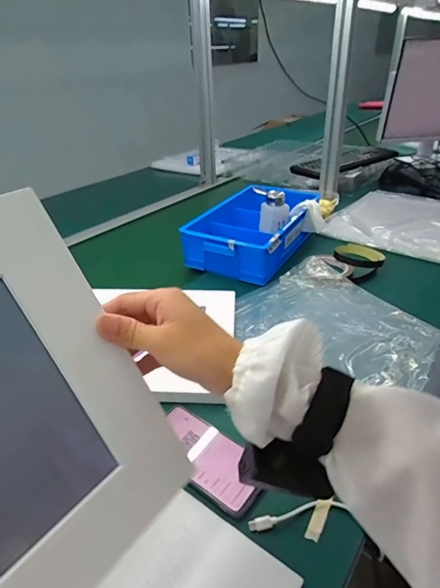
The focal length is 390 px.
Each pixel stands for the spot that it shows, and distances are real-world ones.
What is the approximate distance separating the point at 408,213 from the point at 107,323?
43.41 inches

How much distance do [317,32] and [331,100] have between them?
406 millimetres

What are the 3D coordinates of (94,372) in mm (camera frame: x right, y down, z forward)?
(-94, 59, 294)

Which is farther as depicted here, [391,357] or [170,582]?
[391,357]

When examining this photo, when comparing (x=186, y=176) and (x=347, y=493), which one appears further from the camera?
(x=186, y=176)

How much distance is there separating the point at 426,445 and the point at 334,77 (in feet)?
3.198

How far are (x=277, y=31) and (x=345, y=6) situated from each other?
2.023ft

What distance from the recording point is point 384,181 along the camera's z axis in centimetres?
131.0

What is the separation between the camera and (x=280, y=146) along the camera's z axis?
5.134 feet

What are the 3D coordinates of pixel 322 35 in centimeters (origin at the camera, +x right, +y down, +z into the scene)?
(32.2, -81.2, 123.7)

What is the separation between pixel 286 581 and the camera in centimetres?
33.9

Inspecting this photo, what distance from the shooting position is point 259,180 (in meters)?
1.372

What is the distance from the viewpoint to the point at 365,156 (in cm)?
131.7

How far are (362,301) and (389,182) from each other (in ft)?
2.515

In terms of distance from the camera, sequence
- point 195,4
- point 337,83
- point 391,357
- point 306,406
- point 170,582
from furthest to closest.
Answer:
point 195,4
point 337,83
point 391,357
point 170,582
point 306,406

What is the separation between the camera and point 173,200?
1455 millimetres

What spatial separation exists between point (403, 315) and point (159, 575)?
517 millimetres

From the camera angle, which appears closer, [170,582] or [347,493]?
[347,493]

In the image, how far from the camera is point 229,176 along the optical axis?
1.445 metres

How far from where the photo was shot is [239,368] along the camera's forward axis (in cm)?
26.5

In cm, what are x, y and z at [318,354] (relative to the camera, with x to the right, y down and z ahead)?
(7.3, 4.5, 29.2)

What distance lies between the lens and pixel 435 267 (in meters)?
0.816

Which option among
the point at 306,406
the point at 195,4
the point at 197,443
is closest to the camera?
the point at 306,406
